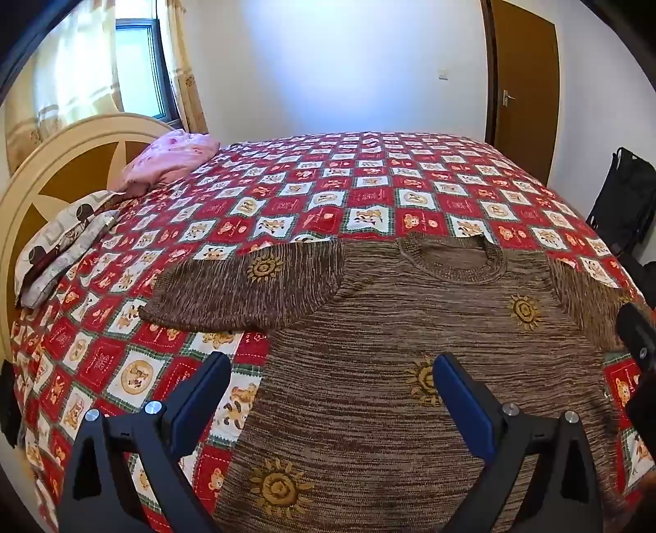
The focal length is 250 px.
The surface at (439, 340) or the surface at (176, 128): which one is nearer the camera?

the surface at (439, 340)

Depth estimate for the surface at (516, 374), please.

0.20 m

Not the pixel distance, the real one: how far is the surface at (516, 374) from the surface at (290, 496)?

0.25 m

